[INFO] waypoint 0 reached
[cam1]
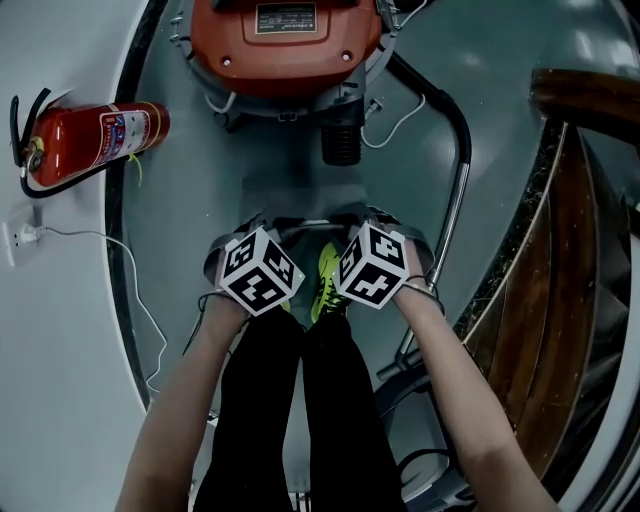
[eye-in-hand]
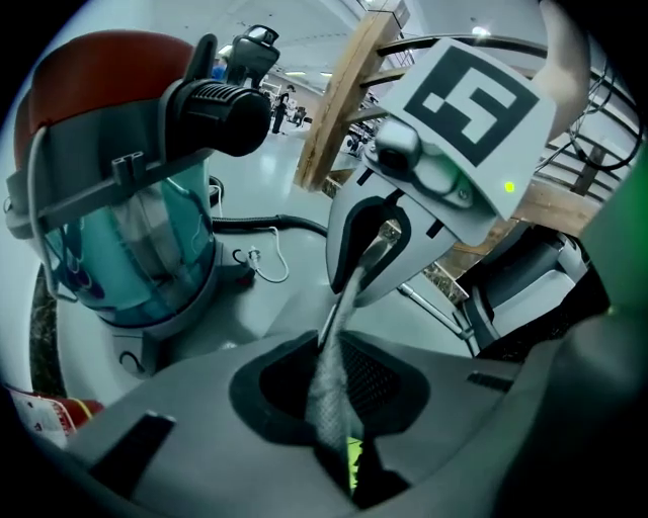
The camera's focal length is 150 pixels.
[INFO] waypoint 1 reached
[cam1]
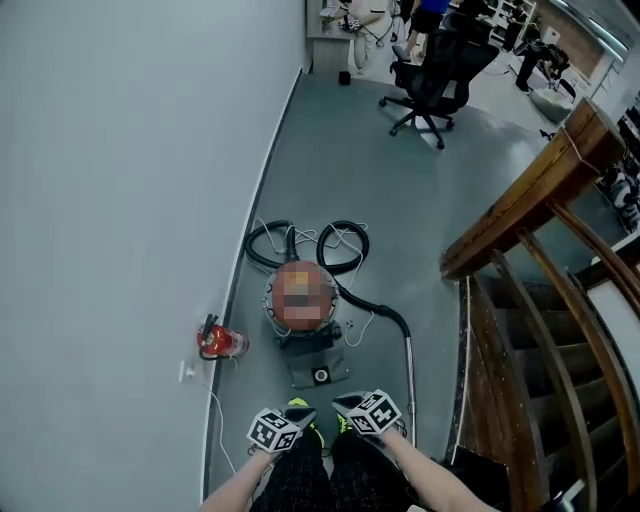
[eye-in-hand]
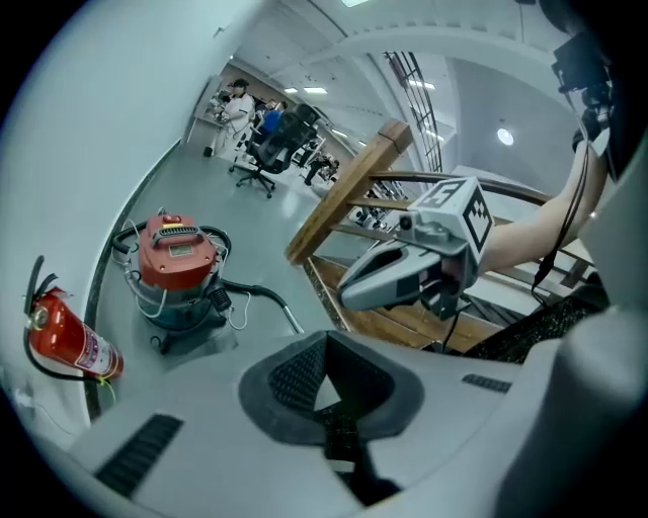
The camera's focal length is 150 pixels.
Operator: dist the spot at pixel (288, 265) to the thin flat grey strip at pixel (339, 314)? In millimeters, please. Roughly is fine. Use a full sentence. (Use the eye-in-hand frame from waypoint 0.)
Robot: The direct distance between the spot at pixel (288, 265) and the thin flat grey strip at pixel (339, 314) works out to 376 mm.
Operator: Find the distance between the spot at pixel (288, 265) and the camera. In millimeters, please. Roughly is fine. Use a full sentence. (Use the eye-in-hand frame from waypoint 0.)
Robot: The spot at pixel (288, 265) lies at roughly 472 mm from the camera.
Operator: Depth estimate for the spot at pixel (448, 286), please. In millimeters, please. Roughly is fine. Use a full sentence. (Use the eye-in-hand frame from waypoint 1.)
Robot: The camera depth at the spot at pixel (448, 286) is 133 mm.
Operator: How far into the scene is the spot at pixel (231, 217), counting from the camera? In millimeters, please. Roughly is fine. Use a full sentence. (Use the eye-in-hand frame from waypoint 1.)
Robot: The picture puts the spot at pixel (231, 217) at a depth of 1179 mm.
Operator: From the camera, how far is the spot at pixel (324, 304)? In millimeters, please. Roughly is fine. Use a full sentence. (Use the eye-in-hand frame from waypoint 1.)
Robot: The spot at pixel (324, 304) is at a depth of 1160 mm.
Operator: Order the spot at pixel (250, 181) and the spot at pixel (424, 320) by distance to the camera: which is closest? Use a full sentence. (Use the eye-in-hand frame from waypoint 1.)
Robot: Between the spot at pixel (250, 181) and the spot at pixel (424, 320), the one that comes first in depth is the spot at pixel (424, 320).
